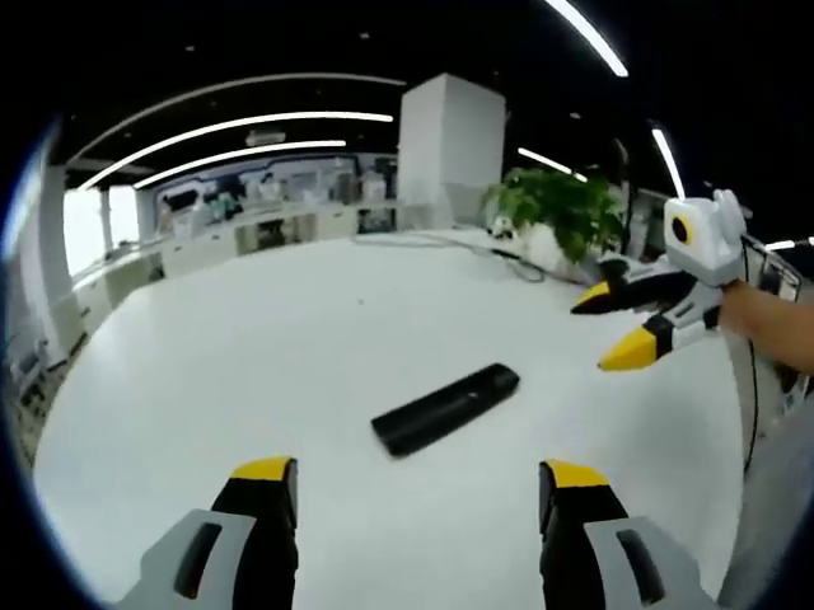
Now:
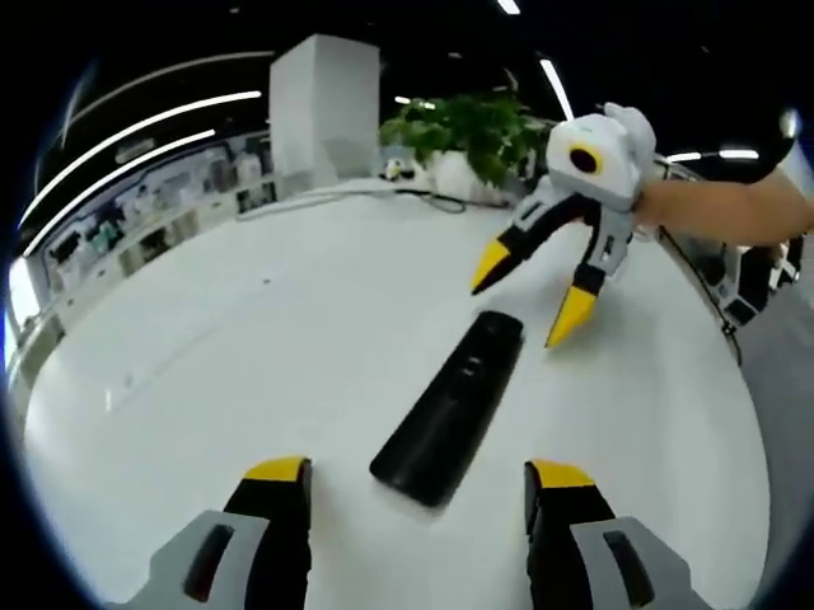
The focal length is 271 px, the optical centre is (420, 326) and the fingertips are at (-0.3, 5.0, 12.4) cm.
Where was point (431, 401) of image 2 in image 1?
[432, 401]
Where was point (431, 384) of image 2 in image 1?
[439, 391]
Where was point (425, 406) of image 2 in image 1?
[430, 400]
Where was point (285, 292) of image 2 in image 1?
[371, 317]
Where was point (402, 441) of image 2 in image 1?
[402, 416]
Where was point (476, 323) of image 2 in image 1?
[487, 368]
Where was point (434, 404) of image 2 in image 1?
[437, 403]
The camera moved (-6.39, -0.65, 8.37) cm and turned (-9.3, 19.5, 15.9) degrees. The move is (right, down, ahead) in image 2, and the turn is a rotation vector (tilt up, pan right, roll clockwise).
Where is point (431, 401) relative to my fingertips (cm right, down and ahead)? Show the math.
Same point in image 1: (432, 401)
Lens distortion: small
Without the rotation = (432, 401) rotated by (9.3, -19.5, -15.9) degrees = (354, 364)
Disparity in x = 354 - 431 = -77 px
Pixels from centre = 354 - 420 = -66 px
Depth = (focal length × move right - pixels from centre × move ahead) / disparity = (271 × (-6.39) - (-66) × 8.37) / (-77) = (-1731.69 - (-552.42)) / (-77) = -1179.27 / (-77) = 15.3 cm
Right of the camera = (x - centre x) × depth / focal length = (431 - 420) × 15.3 / 271 = 0.6 cm
Down from the camera = (y - centre y) × depth / focal length = (401 - 326) × 15.3 / 271 = 4.2 cm
Offset = (right, down, depth) - fingertips = (0.6, 4.2, 15.3) - (-0.3, 5.0, 12.4) = (0.9, -0.8, 2.9) cm
Would closing now pinch that exact spot? no
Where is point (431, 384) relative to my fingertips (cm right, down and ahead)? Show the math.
Same point in image 1: (439, 391)
Lens distortion: small
Without the rotation = (439, 391) rotated by (9.3, -19.5, -15.9) degrees = (358, 352)
Disparity in x = 358 - 431 = -73 px
Pixels from centre = 358 - 420 = -62 px
Depth = (focal length × move right - pixels from centre × move ahead) / disparity = (271 × (-6.39) - (-62) × 8.37) / (-73) = (-1731.69 - (-518.94)) / (-73) = -1212.75 / (-73) = 16.6 cm
Right of the camera = (x - centre x) × depth / focal length = (431 - 420) × 16.6 / 271 = 0.7 cm
Down from the camera = (y - centre y) × depth / focal length = (384 - 326) × 16.6 / 271 = 3.6 cm
Offset = (right, down, depth) - fingertips = (0.7, 3.6, 16.6) - (-0.3, 5.0, 12.4) = (1.0, -1.4, 4.2) cm
Would closing now pinch that exact spot? no
